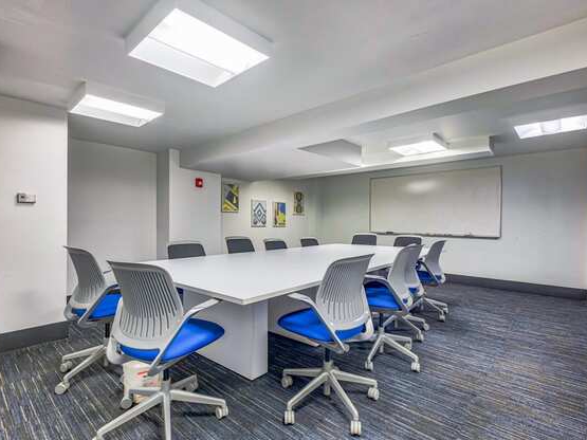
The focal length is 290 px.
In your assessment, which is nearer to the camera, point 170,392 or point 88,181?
point 170,392

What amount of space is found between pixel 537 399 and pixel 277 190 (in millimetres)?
6148

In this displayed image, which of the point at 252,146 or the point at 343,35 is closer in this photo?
the point at 343,35

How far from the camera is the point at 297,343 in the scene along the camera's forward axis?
293 centimetres

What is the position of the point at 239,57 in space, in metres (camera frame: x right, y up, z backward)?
(-0.37, 1.12, -2.04)

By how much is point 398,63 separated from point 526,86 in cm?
90

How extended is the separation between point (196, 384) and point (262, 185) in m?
5.35

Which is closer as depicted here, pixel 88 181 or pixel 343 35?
pixel 343 35

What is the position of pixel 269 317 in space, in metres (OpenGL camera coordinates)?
(-0.25, -1.03, -3.11)

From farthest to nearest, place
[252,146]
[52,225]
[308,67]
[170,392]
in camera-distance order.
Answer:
1. [252,146]
2. [52,225]
3. [308,67]
4. [170,392]

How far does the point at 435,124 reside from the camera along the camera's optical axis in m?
3.67

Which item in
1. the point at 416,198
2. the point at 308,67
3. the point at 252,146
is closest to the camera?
the point at 308,67

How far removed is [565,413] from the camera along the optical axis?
73.8 inches

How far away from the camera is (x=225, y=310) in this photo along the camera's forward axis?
2445mm

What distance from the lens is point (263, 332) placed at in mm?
2328

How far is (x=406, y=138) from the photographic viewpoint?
4242 mm

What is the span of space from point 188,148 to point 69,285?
8.75 feet

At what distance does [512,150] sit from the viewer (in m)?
4.98

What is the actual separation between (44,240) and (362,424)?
3.37m

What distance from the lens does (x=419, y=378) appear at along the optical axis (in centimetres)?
229

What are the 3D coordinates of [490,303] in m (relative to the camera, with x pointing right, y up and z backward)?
(3.00, -1.26, -4.43)

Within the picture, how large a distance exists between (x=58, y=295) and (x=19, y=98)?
1.99 meters

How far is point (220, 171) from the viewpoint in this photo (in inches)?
214
